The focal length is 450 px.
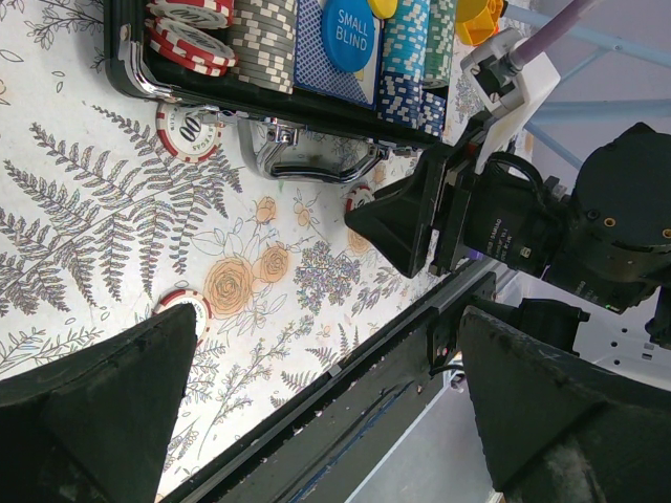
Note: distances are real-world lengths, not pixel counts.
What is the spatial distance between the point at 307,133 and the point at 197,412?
205 millimetres

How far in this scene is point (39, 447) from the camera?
0.225 feet

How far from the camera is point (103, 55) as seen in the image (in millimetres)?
210

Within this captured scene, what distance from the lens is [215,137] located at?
266 millimetres

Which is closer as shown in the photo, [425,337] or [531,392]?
[531,392]

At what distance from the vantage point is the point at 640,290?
250 mm

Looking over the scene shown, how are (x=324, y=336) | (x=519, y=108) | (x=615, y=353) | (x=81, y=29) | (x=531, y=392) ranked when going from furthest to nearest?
(x=615, y=353) → (x=324, y=336) → (x=519, y=108) → (x=81, y=29) → (x=531, y=392)

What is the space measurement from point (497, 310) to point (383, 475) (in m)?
0.240

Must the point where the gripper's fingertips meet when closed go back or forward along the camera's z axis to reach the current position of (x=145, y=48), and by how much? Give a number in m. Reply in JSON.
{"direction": "forward", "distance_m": 0.045}

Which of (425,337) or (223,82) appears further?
(425,337)

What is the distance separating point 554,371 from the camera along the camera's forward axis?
8.9cm

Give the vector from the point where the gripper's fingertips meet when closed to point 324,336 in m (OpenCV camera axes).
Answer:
(-0.005, 0.052, 0.232)

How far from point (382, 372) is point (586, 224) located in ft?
0.959

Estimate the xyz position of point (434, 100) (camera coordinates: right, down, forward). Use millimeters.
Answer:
(82, -126, 376)

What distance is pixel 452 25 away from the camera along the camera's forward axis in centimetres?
37.7

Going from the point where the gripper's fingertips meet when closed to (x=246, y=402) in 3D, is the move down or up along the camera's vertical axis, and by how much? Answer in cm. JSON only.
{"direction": "down", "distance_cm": 8.8}

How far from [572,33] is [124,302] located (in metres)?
0.572

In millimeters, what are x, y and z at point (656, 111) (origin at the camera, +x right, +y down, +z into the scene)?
(402, -175, 564)

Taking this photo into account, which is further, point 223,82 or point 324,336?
point 324,336

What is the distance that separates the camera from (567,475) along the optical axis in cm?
7.9

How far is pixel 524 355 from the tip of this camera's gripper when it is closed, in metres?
0.068

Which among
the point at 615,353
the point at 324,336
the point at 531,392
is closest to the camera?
the point at 531,392

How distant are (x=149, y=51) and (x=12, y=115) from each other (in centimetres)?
6.3

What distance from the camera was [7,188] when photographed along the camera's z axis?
0.619 feet

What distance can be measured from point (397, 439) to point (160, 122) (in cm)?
43.1

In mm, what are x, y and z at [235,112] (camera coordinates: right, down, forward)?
(-52, -73, 235)

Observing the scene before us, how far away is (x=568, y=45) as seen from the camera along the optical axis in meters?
0.687
